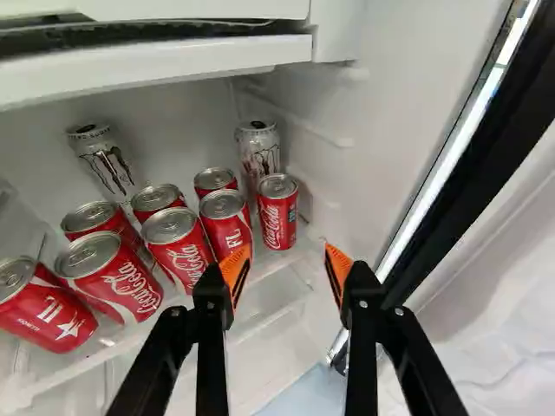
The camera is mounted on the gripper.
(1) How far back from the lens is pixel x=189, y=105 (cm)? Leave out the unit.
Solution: 35.7
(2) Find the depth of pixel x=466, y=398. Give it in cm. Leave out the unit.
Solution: 17.1
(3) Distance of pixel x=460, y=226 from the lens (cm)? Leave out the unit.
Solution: 16.6
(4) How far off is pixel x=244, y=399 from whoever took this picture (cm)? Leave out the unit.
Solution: 46.0
